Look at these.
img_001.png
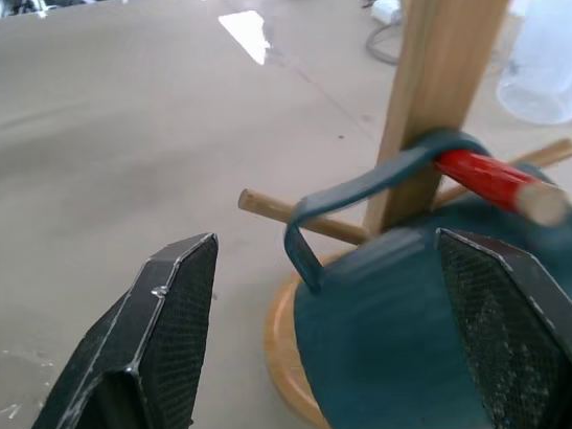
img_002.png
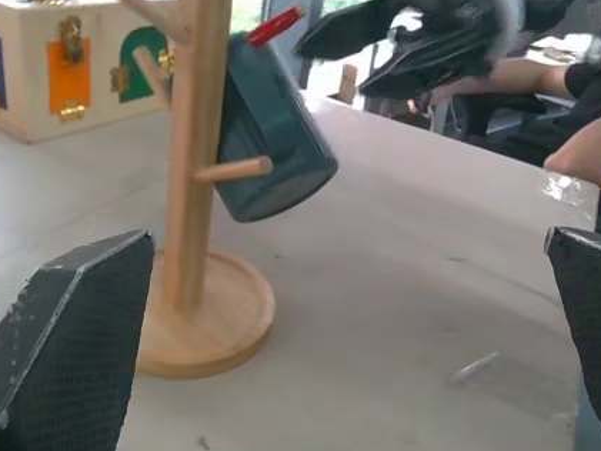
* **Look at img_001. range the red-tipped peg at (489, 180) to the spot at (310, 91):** 35.2 cm
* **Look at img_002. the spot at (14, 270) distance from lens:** 36.9 cm
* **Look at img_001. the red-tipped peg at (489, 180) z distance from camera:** 12.2 cm
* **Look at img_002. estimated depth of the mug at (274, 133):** 29.4 cm
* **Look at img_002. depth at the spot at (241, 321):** 35.4 cm
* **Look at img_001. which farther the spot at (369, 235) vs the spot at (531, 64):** the spot at (531, 64)
